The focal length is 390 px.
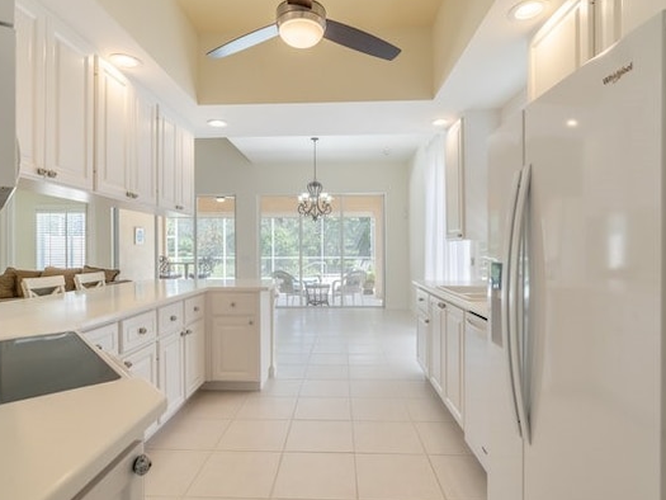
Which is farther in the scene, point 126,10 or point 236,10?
point 236,10

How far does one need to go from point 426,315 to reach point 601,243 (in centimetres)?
245

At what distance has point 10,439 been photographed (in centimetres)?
57

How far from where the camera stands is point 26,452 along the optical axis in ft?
1.75

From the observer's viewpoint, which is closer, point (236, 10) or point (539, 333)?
point (539, 333)

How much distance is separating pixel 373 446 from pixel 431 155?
4.82m

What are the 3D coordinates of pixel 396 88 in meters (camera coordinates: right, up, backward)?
(0.50, 1.29, -3.17)

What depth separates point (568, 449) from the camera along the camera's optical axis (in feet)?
3.46

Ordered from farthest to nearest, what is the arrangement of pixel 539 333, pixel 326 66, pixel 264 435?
pixel 326 66 > pixel 264 435 > pixel 539 333

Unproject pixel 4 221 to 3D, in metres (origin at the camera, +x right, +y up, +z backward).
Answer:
(-3.81, 0.33, -4.28)

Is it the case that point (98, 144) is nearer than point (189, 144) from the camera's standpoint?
Yes

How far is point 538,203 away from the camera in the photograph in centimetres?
119

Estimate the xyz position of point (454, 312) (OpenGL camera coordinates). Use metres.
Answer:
(0.76, -0.40, -2.49)

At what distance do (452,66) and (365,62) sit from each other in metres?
0.74

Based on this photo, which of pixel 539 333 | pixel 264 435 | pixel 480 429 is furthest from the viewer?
pixel 264 435

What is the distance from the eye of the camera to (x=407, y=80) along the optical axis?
10.4 feet

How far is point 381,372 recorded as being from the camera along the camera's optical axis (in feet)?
12.9

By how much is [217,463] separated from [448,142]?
132 inches

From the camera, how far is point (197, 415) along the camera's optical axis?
9.36 ft

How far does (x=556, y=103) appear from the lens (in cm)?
113

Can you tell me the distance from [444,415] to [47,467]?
286 cm

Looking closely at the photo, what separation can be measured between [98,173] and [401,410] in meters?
2.70

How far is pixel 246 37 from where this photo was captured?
7.08ft
